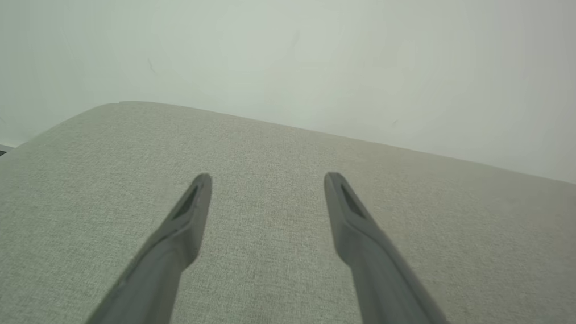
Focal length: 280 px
what's the real distance the point at [103, 215] to the point at [227, 62] Answer: 19.0 inches
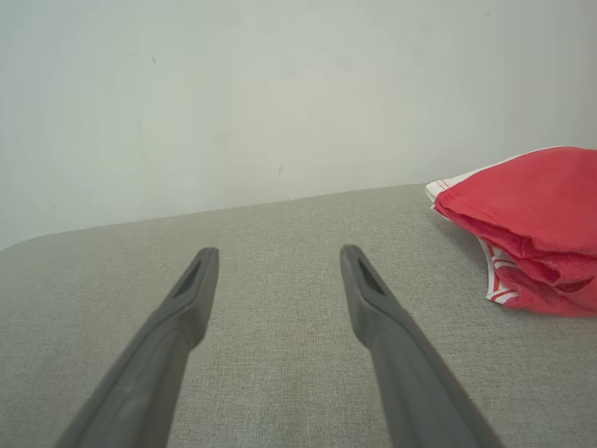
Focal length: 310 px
what's the real distance the garment at pixel [569, 231] to the point at [131, 23] Answer: 27.4 inches
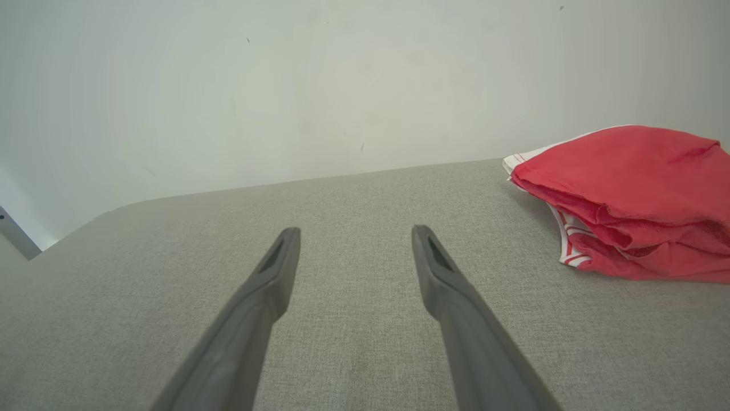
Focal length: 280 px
what's the real distance the point at [655, 246] to the point at [613, 264] Answer: 1.1 inches
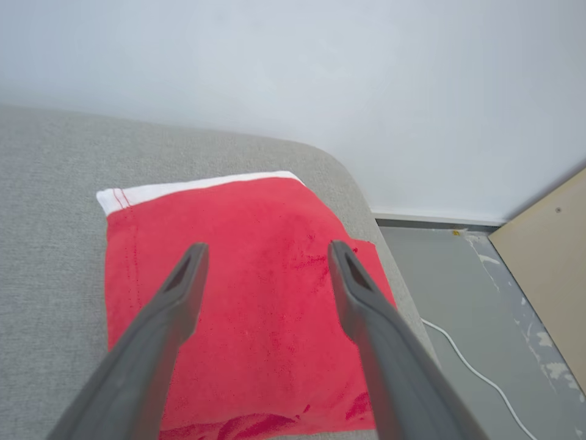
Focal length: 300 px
what's the real distance the point at [550, 118] to the point at [132, 343] Answer: 33.7 inches
